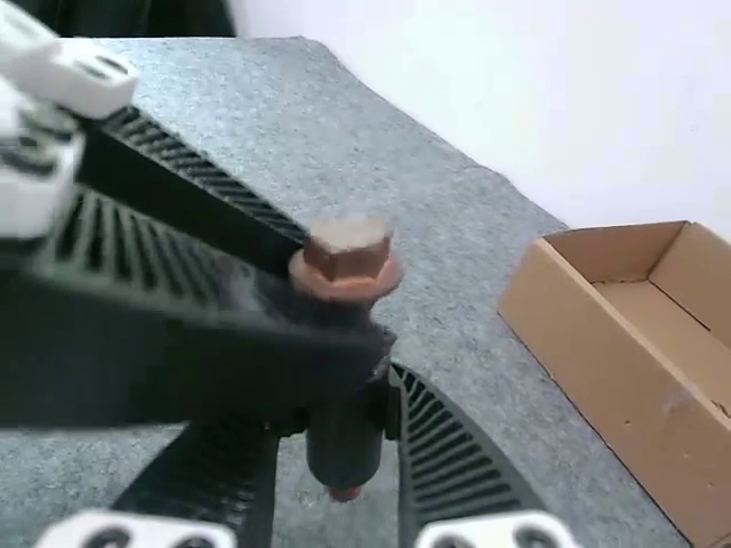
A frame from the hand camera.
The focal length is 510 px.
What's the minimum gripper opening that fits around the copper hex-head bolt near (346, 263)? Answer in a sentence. I'd say 0.8 inches.
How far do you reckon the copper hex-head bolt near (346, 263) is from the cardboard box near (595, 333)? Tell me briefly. Straight line: 10.1 inches.
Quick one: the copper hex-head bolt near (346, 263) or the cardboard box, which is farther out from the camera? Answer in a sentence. The more distant is the cardboard box.
